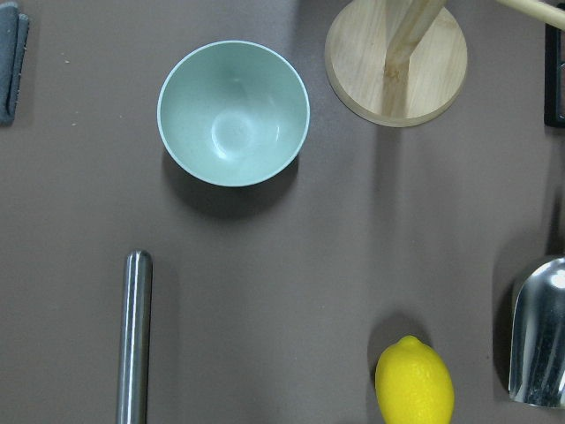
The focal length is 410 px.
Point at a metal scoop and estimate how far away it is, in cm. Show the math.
Position in the image: (536, 383)
Endpoints: (536, 262), (536, 405)
Span in the image = 405 - 262 = 143 px
Physical span ≈ 13.7 cm
Depth = focal length * physical span / span in the image = 410 * 13.7 / 143 = 39.3 cm
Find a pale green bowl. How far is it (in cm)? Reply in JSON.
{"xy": [234, 106], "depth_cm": 41.1}
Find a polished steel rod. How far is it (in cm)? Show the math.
Position in the image: (136, 309)
Endpoints: (121, 336), (148, 337)
Span in the image = sqrt((148 - 121)^2 + (337 - 336)^2) = 27 px
Physical span ≈ 2.5 cm
Depth = focal length * physical span / span in the image = 410 * 2.5 / 27 = 38.0 cm
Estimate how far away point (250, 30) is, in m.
0.432
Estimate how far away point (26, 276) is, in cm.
38.9
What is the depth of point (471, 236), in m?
0.409
